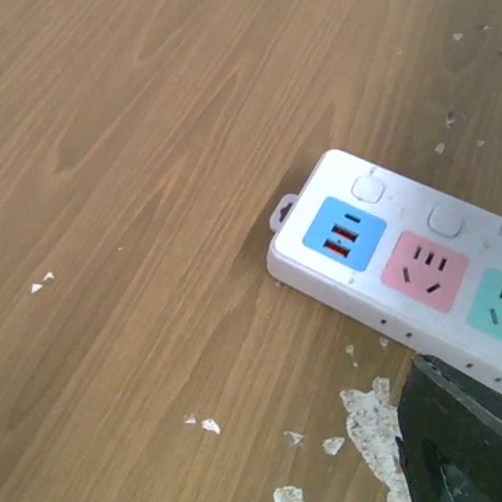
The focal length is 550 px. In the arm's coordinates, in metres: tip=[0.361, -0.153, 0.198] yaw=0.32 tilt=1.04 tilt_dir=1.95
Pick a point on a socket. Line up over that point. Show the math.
Socket: at (423, 269)
Spot straight below the gripper: (218, 495)
Error right in the picture ≈ 0.107 m
Error up in the picture ≈ 0.094 m
Picture right, in the arm's axes = (cos(yaw), sin(yaw)) = (cos(0.32), sin(0.32)) = (0.949, 0.315)
Picture up, in the arm's axes = (-sin(yaw), cos(yaw)) = (-0.315, 0.949)
Move = error right · picture right + error up · picture up = 0.107 · (0.949, 0.315) + 0.094 · (-0.315, 0.949) = (0.072, 0.123) m
New position = tip + move = (0.361, -0.153) + (0.072, 0.123) = (0.433, -0.030) m
Length of the move = √(0.072² + 0.123²) = 0.143 m
Already lined up (within 0.02 m)? 0.143 ≥ 0.02, so no
